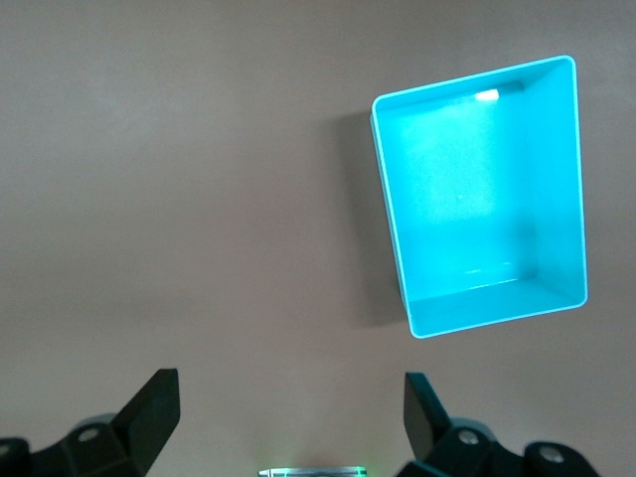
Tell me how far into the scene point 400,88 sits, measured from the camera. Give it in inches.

21.6 inches

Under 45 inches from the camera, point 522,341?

yes

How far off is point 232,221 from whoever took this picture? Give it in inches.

23.2 inches

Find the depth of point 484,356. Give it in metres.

0.636 metres

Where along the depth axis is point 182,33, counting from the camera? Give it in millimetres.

534 millimetres

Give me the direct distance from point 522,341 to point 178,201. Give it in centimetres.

59.6 centimetres

